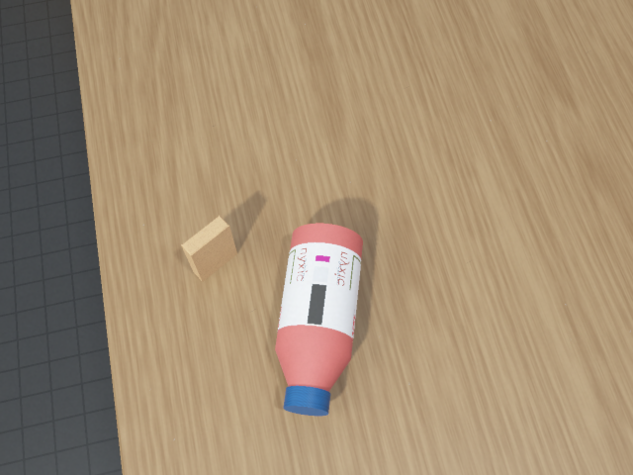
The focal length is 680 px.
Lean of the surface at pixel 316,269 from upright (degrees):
81°
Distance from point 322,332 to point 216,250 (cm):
10.4 cm
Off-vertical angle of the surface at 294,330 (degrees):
59°
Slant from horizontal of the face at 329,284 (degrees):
14°
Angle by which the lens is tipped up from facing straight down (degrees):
25°
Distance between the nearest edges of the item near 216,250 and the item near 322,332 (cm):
4.2 cm
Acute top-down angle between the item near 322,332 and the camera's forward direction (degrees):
8°
